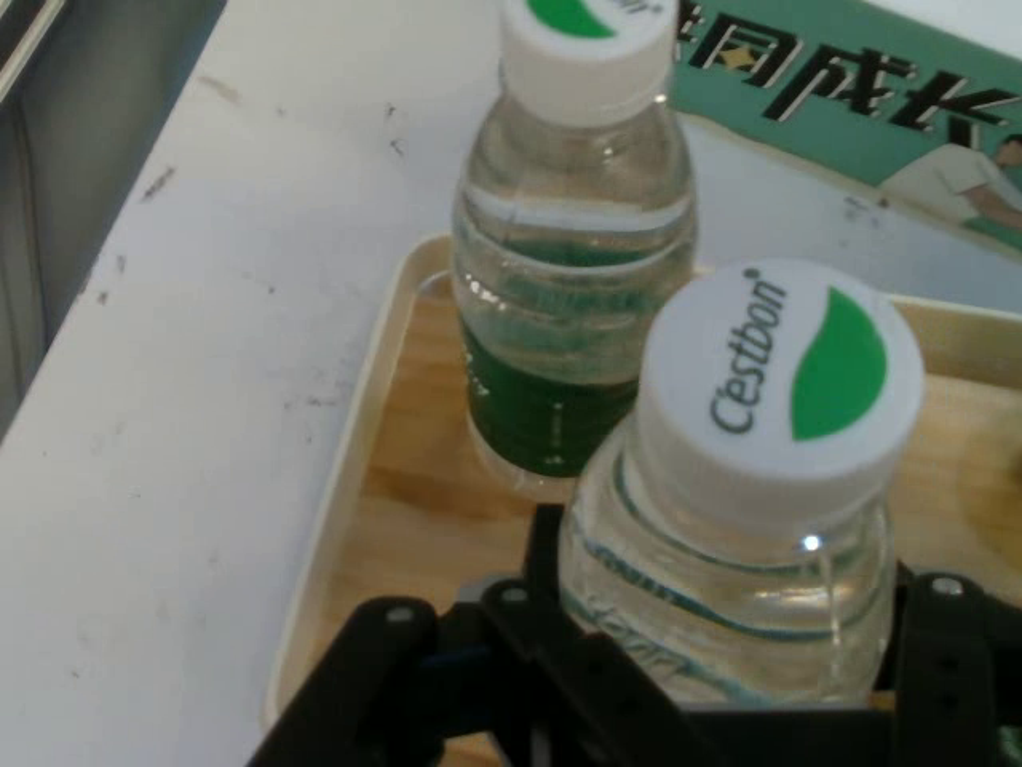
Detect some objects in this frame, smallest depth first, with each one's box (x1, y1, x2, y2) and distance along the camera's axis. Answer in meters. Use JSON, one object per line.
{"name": "wooden tray", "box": [265, 238, 1022, 725], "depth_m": 0.332}
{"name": "green book", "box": [672, 0, 1022, 256], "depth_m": 0.350}

